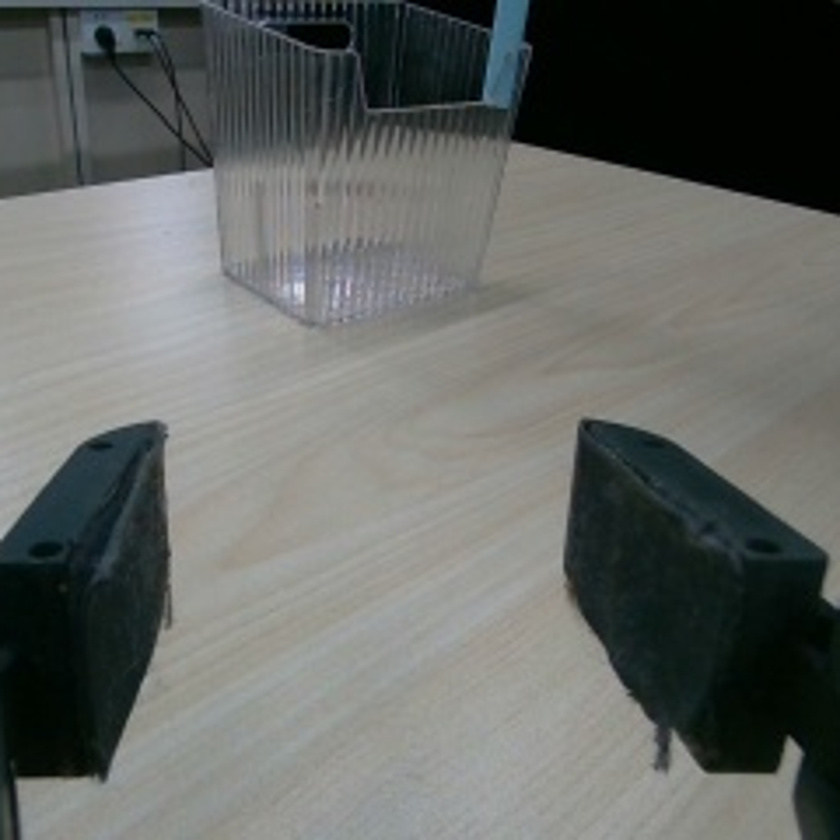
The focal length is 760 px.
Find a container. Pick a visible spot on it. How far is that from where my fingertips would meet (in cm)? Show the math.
Where the fingertips would meet: at (376, 470), depth ≈ 11.4 cm
Container: at (358, 138), depth ≈ 27.8 cm
Ahead = object depth - fingertip depth = 27.8 - 11.4 = 16.4 cm
Right of the fingertips ≈ 0.8 cm
Down from the fingertips ≈ -11.1 cm
Total distance = √(ahead² + right² + down²) = √(16.4² + 0.8² + (-11.1)²) = 19.8 cm
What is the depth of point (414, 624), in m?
0.178
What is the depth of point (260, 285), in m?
0.337
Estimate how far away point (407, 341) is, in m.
0.309
